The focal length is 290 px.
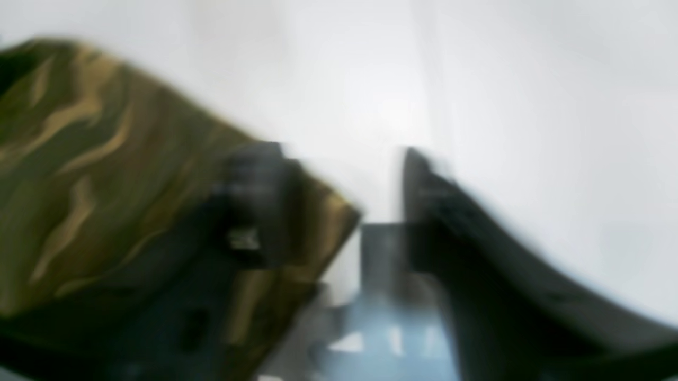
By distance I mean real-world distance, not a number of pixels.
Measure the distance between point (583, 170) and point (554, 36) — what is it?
50 millimetres

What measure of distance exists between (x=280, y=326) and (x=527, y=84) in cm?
12.8

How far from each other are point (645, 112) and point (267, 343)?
0.158m

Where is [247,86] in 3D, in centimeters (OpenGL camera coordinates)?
(-4.1, 4.6, -12.9)

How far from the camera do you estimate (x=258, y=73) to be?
12.8 centimetres

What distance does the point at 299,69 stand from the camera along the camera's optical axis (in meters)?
0.124

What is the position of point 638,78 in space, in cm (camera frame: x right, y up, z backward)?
(10.4, 4.0, -10.0)

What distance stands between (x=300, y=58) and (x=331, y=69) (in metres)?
0.015

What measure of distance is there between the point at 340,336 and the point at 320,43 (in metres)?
0.117

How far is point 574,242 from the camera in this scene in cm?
10.1

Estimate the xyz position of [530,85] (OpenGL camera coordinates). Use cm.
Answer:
(7.0, 3.9, -10.6)

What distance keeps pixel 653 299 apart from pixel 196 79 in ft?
0.645

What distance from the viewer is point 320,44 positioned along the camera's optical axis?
12.3 centimetres

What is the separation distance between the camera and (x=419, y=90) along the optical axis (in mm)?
114

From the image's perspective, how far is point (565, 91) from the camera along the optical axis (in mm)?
104

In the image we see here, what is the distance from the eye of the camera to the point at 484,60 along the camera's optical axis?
0.110 m

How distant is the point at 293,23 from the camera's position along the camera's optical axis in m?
0.126

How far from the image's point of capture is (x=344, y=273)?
0.106 m
